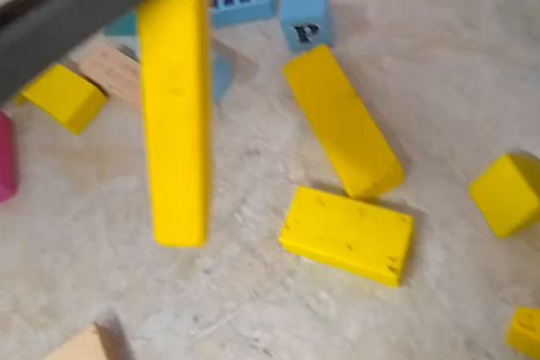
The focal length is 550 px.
longest side of the yellow brick at (345, 233) (cm)	6.0
the yellow brick at (345, 233) grip opening (cm)	3.2
viewer distance to the yellow bar at (171, 15) (cm)	12.8
viewer distance to the yellow block at (362, 155) (cm)	28.4
